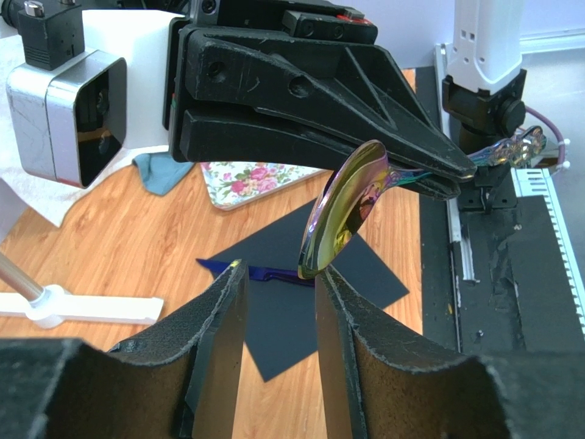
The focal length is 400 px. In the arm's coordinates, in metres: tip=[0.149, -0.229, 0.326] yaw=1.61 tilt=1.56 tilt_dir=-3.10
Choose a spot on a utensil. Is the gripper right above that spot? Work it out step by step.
Utensil: pixel (365, 175)
Going straight down, the gripper lands: below the image
Offset right in the image ≈ 0.037 m
Offset up in the image ≈ 0.021 m
Image right, in the arm's axes = (cos(yaw), sin(yaw)) = (cos(1.61), sin(1.61)) = (-0.039, 0.999)
Image up, in the arm's axes = (-sin(yaw), cos(yaw)) = (-0.999, -0.039)
Move = offset right × image right + offset up × image up = 0.037 × (-0.039, 0.999) + 0.021 × (-0.999, -0.039) = (-0.022, 0.036) m
New position = tip + move = (0.149, -0.229) + (-0.022, 0.036) = (0.127, -0.193) m
Distance to move = √((-0.022)² + 0.036²) = 0.042 m
Lined up (within 0.02 m)? 0.042 ≥ 0.02, so no
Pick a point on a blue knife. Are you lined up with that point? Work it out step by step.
Blue knife: pixel (260, 273)
Going straight down, the gripper lands: below the image
Offset right in the image ≈ -0.112 m
Offset up in the image ≈ 0.205 m
Image right, in the arm's axes = (cos(yaw), sin(yaw)) = (cos(1.61), sin(1.61)) = (-0.039, 0.999)
Image up, in the arm's axes = (-sin(yaw), cos(yaw)) = (-0.999, -0.039)
Move = offset right × image right + offset up × image up = -0.112 × (-0.039, 0.999) + 0.205 × (-0.999, -0.039) = (-0.200, -0.120) m
New position = tip + move = (0.149, -0.229) + (-0.200, -0.120) = (-0.051, -0.349) m
Distance to move = √((-0.200)² + (-0.120)²) = 0.233 m
Lined up (within 0.02 m)? 0.233 ≥ 0.02, so no
